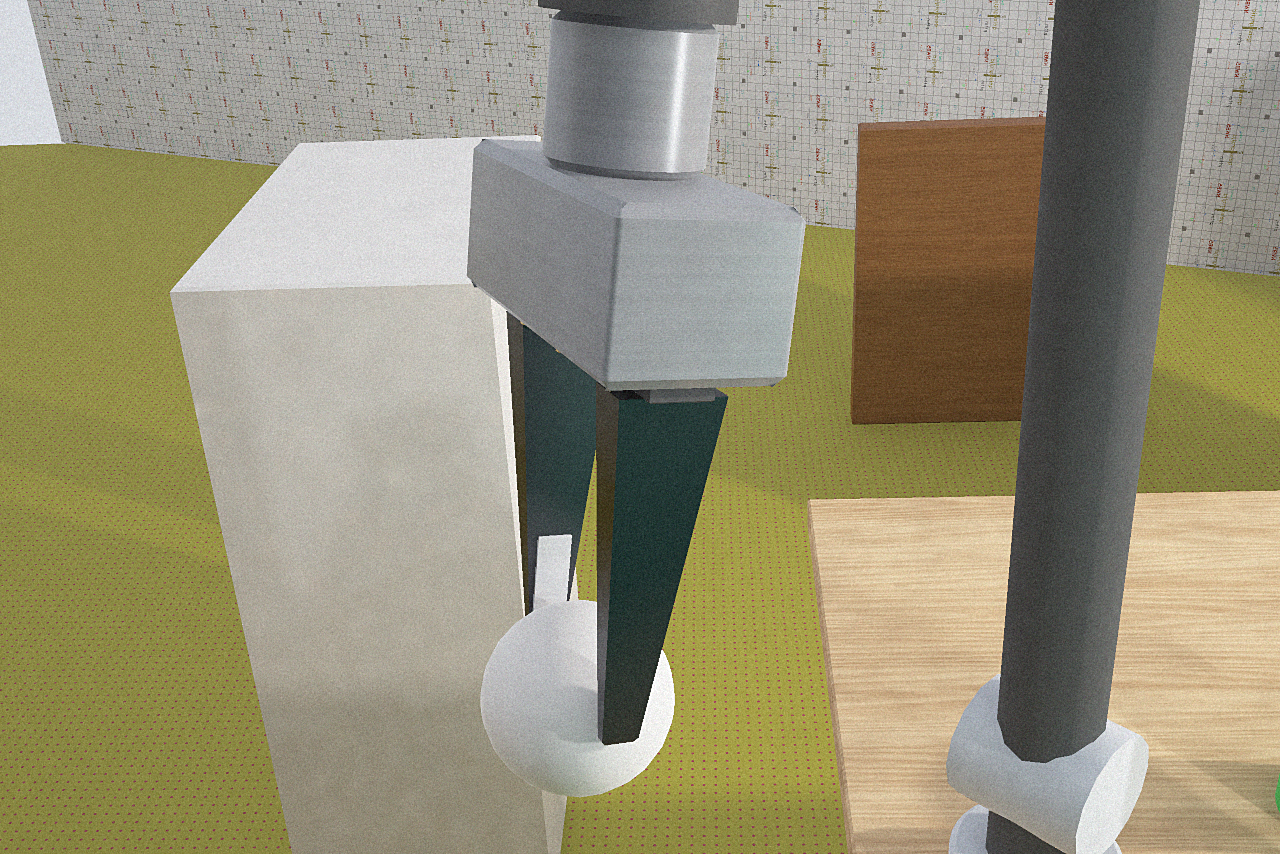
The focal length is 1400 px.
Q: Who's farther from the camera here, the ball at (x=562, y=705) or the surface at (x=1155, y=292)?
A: the surface at (x=1155, y=292)
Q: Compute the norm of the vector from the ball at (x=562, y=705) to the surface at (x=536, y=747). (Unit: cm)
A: roughly 1.7 centimetres
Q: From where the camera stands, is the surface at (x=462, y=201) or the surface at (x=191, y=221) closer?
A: the surface at (x=462, y=201)
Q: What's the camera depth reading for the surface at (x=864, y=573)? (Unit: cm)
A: roughly 116.0 centimetres
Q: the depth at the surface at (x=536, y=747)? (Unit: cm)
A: roughly 45.6 centimetres
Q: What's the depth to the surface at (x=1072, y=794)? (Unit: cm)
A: roughly 75.3 centimetres
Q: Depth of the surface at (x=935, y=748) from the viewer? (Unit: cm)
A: roughly 96.8 centimetres
